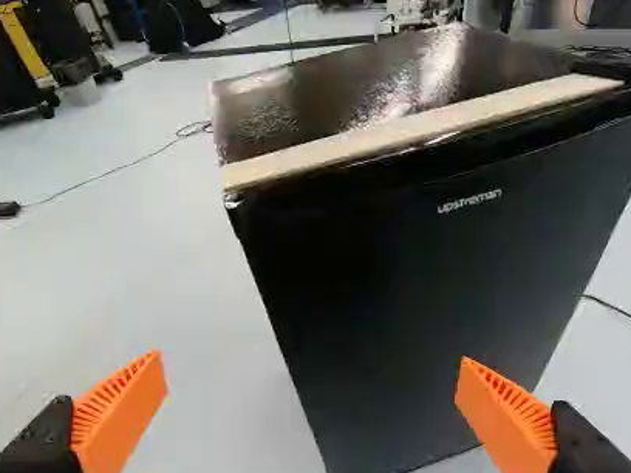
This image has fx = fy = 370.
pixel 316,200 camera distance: 348 mm
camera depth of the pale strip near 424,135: 379 mm
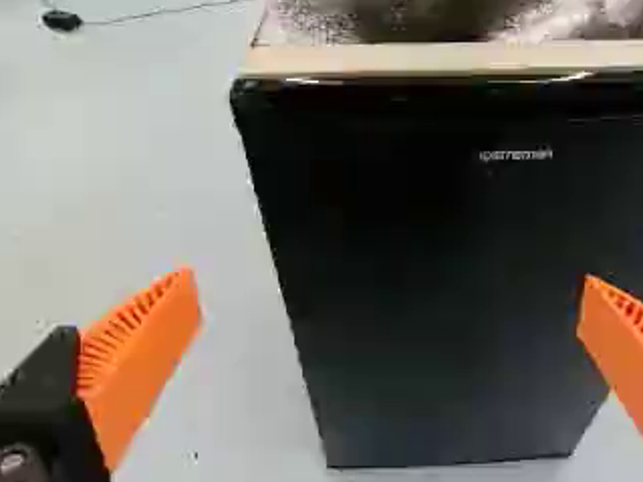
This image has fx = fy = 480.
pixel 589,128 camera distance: 370 mm
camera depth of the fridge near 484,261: 502 mm
